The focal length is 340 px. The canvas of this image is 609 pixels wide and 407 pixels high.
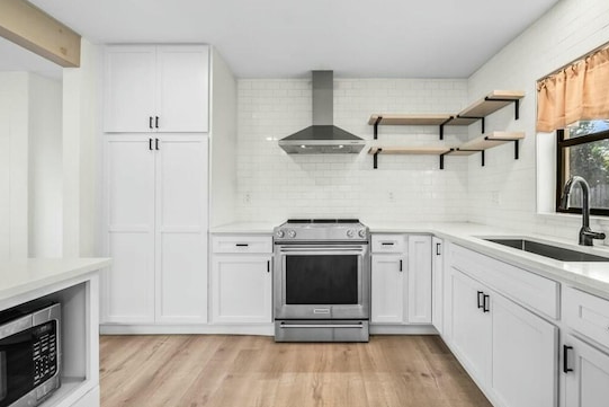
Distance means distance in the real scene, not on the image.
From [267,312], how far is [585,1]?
10.2 ft

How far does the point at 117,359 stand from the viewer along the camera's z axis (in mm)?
2651

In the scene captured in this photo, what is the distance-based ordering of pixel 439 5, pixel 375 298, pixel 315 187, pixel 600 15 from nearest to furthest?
pixel 600 15 → pixel 439 5 → pixel 375 298 → pixel 315 187

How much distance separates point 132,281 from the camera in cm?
305

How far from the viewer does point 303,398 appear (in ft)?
6.77

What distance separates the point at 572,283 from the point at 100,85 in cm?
357

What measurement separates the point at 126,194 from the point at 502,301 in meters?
2.95

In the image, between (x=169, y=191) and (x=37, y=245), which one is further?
(x=37, y=245)

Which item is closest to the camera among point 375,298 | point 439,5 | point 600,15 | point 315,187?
point 600,15

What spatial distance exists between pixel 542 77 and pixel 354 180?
6.23 feet

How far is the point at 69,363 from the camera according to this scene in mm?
1258

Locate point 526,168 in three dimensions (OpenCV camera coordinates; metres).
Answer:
(1.70, -0.27, 2.52)

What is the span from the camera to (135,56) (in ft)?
9.99

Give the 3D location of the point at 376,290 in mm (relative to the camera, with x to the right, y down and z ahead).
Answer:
(635, 758, 2939)

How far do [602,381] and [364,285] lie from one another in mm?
1904

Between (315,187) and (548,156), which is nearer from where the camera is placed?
(548,156)

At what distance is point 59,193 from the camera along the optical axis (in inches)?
157

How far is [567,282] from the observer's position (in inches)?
47.2

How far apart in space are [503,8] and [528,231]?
159 centimetres

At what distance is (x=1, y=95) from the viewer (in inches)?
150

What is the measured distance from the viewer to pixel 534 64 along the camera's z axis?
241cm

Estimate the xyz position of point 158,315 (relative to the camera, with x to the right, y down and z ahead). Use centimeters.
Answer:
(-126, 97, 303)

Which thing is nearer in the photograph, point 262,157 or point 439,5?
point 439,5
